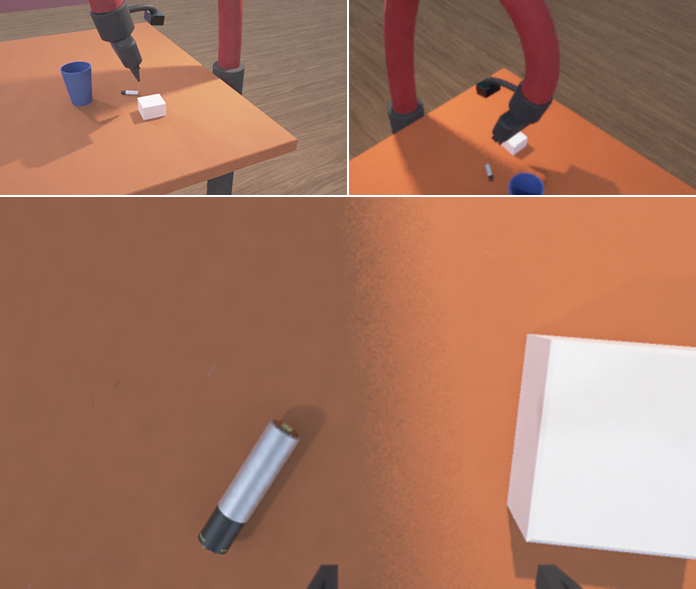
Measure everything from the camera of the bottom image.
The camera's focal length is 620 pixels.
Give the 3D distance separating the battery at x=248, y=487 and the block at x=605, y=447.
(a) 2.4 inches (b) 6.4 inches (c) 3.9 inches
(c)
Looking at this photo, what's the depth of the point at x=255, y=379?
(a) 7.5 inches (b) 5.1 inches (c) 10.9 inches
(a)
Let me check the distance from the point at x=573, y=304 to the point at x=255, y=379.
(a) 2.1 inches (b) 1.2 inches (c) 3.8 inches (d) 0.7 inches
(c)
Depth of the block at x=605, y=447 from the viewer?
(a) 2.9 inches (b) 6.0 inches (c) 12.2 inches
(b)
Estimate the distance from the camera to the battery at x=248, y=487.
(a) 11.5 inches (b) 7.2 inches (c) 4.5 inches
(b)
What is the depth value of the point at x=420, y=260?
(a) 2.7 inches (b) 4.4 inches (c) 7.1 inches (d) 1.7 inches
(c)
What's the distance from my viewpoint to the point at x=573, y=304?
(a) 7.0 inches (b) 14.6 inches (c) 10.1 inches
(a)
